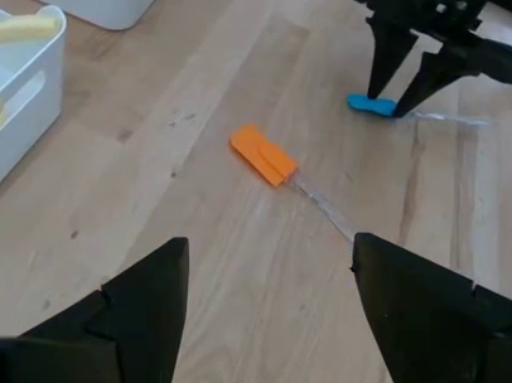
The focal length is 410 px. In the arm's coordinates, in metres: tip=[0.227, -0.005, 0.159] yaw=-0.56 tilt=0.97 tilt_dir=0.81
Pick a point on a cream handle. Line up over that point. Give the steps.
Cream handle: at (32, 27)
Spot straight below the gripper: (168, 361)
Offset right in the picture ≈ -0.113 m
Offset up in the picture ≈ 0.170 m
Picture right, in the arm's axes = (cos(yaw), sin(yaw)) = (cos(-0.56), sin(-0.56)) = (0.847, -0.531)
Picture up, in the arm's axes = (-sin(yaw), cos(yaw)) = (0.531, 0.847)
Move = offset right × picture right + offset up × picture up = -0.113 × (0.847, -0.531) + 0.170 × (0.531, 0.847) = (-0.005, 0.204) m
Goal = tip + move = (0.227, -0.005) + (-0.005, 0.204) = (0.222, 0.199) m
Length of the move = √((-0.005)² + 0.204²) = 0.204 m
Already lined up (within 0.02 m)? 0.204 ≥ 0.02, so no
